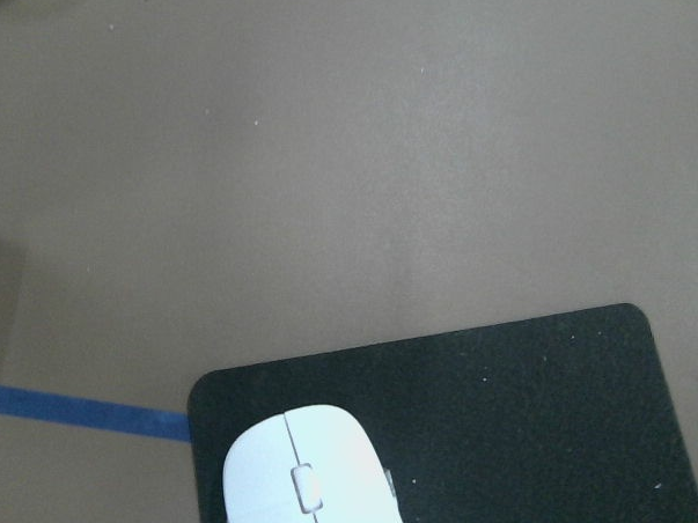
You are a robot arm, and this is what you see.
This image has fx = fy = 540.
Prompt: What's the camera's distance to the spot at pixel (156, 486)?
Response: Maybe 8.7 in.

Prompt: What's the camera's distance to the spot at pixel (457, 60)?
Response: Maybe 11.8 in.

Prompt: What's the camera's distance to the spot at pixel (358, 122)?
Response: Maybe 11.0 in.

Prompt: What's the camera's distance to the spot at pixel (343, 28)?
Response: Maybe 11.6 in.

Prompt: What's the camera's distance to the spot at pixel (666, 434)?
Response: Maybe 10.3 in.

